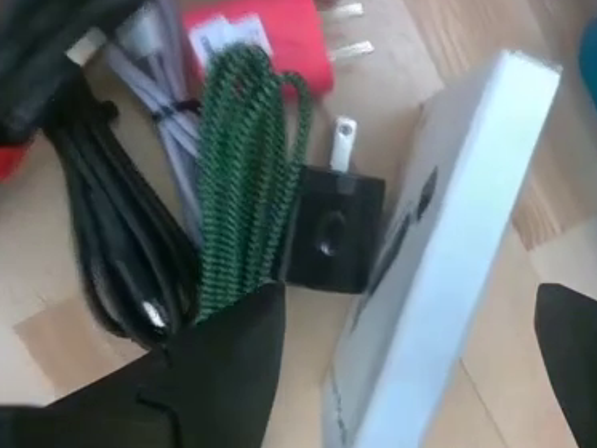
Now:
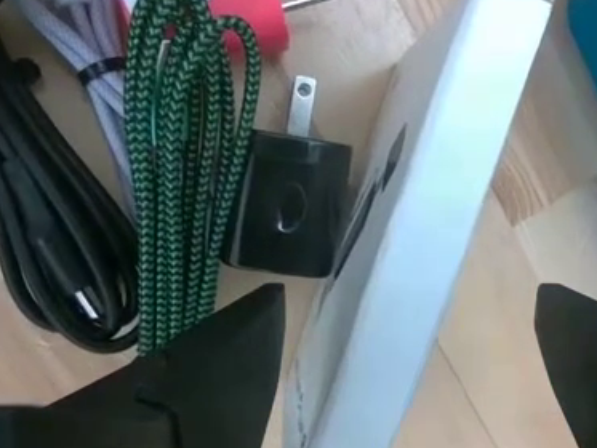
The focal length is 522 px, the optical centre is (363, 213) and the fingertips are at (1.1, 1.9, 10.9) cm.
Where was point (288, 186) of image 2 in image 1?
[331, 214]
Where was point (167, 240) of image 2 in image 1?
[228, 259]
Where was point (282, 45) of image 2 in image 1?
[327, 89]
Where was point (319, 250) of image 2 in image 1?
[356, 270]
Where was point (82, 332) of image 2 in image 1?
[151, 338]
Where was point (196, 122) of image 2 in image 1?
[256, 160]
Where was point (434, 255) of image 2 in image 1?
[461, 278]
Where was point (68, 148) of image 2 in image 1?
[142, 179]
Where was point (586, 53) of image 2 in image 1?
[596, 97]
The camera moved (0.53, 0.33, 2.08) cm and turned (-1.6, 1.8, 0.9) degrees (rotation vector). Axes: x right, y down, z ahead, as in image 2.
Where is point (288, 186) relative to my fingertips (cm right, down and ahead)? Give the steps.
Match in image 1: (331, 214)
Lens distortion: small
Corrected for the turn = (331, 214) rotated by (1.6, -1.8, -0.9) degrees = (314, 200)
Shift in x = 314 - 288 = 26 px
Pixels from centre = 314 - 363 = -49 px
Depth = (focal length · move right - pixels from centre · move ahead) / shift = (522 · 0.53 - (-49) · 2.08) / 26 = (276.66 - (-101.92)) / 26 = 378.58 / 26 = 14.6 cm
Right of the camera = (x - centre x) · depth / focal length = (288 - 363) · 14.6 / 522 = -2.1 cm
Down from the camera = (y - centre y) · depth / focal length = (186 - 213) · 14.6 / 522 = -0.8 cm
Offset = (right, down, depth) - fingertips = (-2.1, -0.8, 14.6) - (1.1, 1.9, 10.9) = (-3.2, -2.7, 3.7) cm
If I closed now, would that point be between the fingertips? no
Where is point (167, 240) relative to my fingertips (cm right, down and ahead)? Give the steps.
Match in image 1: (228, 259)
Lens distortion: small
Corrected for the turn = (228, 259) rotated by (1.6, -1.8, -0.9) degrees = (211, 247)
Shift in x = 211 - 167 = 44 px
Pixels from centre = 211 - 363 = -152 px
Depth = (focal length · move right - pixels from centre · move ahead) / shift = (522 · 0.53 - (-152) · 2.08) / 44 = (276.66 - (-316.16)) / 44 = 592.82 / 44 = 13.5 cm
Right of the camera = (x - centre x) · depth / focal length = (167 - 363) · 13.5 / 522 = -5.1 cm
Down from the camera = (y - centre y) · depth / focal length = (240 - 213) · 13.5 / 522 = 0.7 cm
Offset = (right, down, depth) - fingertips = (-5.1, 0.7, 13.5) - (1.1, 1.9, 10.9) = (-6.2, -1.2, 2.6) cm
If I closed now, would that point be between the fingertips? no
